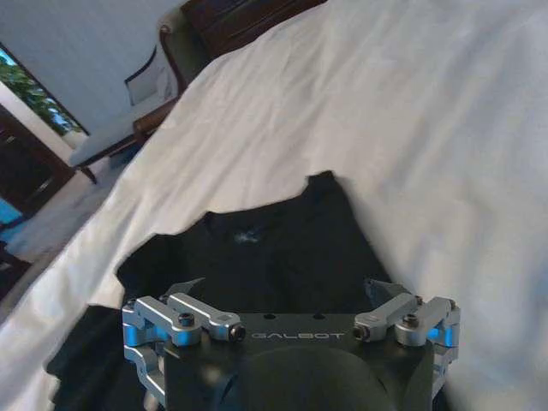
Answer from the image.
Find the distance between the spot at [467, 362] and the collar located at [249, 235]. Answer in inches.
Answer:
Looks like 9.8 in.
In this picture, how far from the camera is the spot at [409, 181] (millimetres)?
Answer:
It's 344 mm away.
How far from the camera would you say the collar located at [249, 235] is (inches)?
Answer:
Close to 15.8 in.
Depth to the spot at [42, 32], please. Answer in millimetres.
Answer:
The camera is 3370 mm from the spot at [42, 32].
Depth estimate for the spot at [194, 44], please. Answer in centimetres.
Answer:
Looks like 292.6 cm.
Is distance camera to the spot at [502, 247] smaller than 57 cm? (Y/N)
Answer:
Y
